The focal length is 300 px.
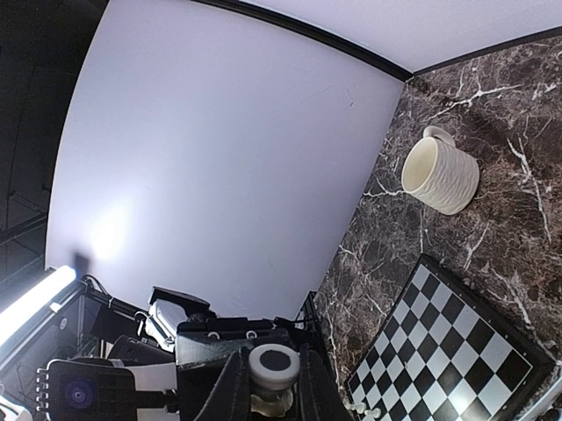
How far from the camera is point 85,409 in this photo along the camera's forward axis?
0.354 ft

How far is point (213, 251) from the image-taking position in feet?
2.897

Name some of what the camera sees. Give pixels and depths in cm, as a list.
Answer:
- board (457, 351): 28.0 cm
- cup (438, 170): 35.9 cm

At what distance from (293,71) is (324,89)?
10.0 centimetres

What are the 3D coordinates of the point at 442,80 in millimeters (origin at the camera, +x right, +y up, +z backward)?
(365, 282, -537)

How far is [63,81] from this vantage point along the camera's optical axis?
2.252 m

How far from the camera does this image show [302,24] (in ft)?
2.342

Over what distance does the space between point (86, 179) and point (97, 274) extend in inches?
12.71

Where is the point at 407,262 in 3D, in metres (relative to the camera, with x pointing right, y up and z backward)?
(0.235, -0.090, -0.487)

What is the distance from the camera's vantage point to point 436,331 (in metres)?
0.329

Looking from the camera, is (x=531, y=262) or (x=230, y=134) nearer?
(x=531, y=262)

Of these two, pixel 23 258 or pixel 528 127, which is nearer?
pixel 528 127

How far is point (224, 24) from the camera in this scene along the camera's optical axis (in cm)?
72.7

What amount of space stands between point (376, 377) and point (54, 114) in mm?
3272

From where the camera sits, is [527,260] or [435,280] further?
[435,280]

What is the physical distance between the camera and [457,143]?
1.438 ft

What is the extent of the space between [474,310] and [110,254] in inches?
38.10

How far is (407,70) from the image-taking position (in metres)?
0.743
